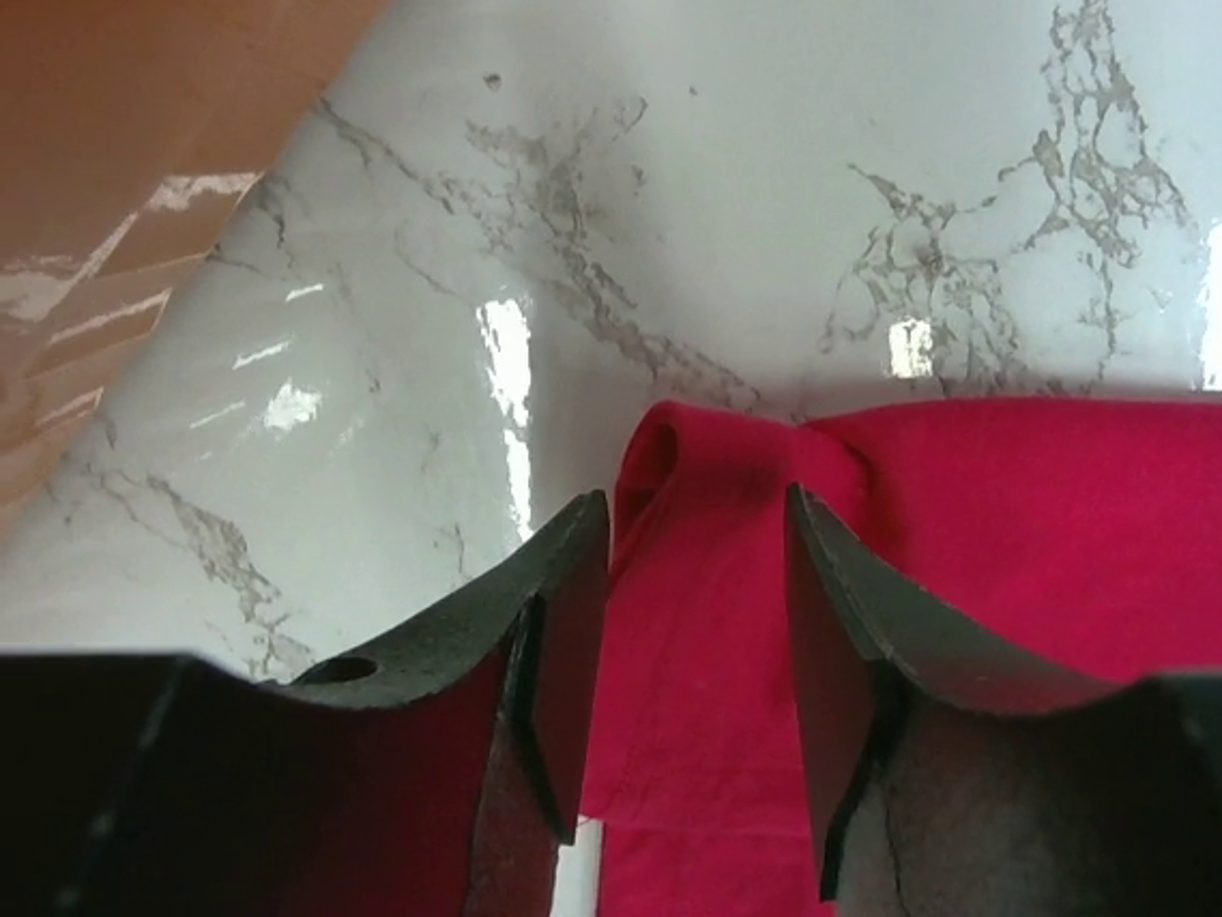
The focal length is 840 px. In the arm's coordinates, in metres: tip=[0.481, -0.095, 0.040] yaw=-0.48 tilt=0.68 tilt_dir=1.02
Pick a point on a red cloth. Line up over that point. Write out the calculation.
Red cloth: pixel (1132, 540)
Where the gripper would land: (687, 496)
Error right in the picture ≈ 0.093 m
Error up in the picture ≈ -0.015 m
Picture right, in the arm's axes = (cos(yaw), sin(yaw)) = (cos(-0.48), sin(-0.48)) = (0.887, -0.462)
Picture up, in the arm's axes = (-sin(yaw), cos(yaw)) = (0.462, 0.887)
Move = error right × picture right + error up × picture up = 0.093 × (0.887, -0.462) + (-0.015) × (0.462, 0.887) = (0.076, -0.056) m
Target = tip + move = (0.481, -0.095) + (0.076, -0.056) = (0.557, -0.151) m
Length of the move = √(0.076² + (-0.056)²) = 0.094 m
Already lined up (within 0.02 m)? 0.094 ≥ 0.02, so no
